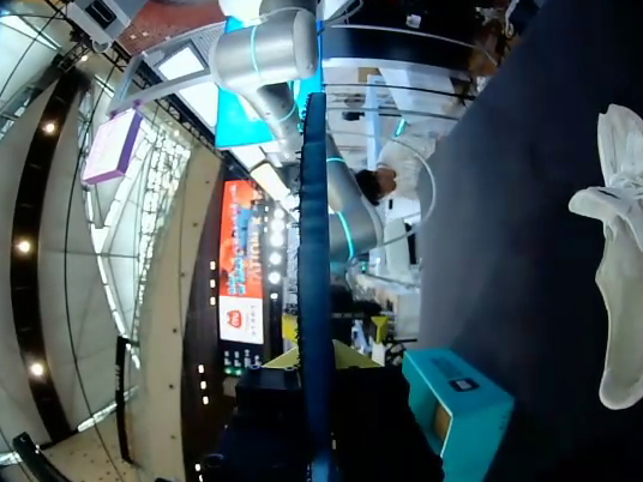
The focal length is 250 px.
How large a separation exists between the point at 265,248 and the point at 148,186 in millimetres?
3338

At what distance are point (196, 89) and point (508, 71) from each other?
354.1cm

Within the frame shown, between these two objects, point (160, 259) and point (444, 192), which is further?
point (160, 259)

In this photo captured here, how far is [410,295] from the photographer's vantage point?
2466 mm

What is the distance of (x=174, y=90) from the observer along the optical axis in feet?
5.323

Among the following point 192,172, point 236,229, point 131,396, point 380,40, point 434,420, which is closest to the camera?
point 434,420

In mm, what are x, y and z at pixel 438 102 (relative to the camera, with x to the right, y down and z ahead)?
(946, -1129, 1683)

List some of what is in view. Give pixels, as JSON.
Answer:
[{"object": "insole", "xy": [313, 227]}]

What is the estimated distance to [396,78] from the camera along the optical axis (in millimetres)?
1731

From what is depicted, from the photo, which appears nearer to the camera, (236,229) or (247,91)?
(247,91)

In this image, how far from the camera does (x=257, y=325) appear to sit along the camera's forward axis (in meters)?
6.150

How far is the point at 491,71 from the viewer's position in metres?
1.189

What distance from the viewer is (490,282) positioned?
0.464 meters

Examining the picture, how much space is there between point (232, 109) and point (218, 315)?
6.039 m

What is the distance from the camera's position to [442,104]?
5.605 feet

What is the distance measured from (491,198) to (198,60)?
9.846ft

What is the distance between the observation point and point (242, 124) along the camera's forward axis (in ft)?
4.283

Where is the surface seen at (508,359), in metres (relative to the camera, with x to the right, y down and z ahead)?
(0.360, 0.226, 0.352)
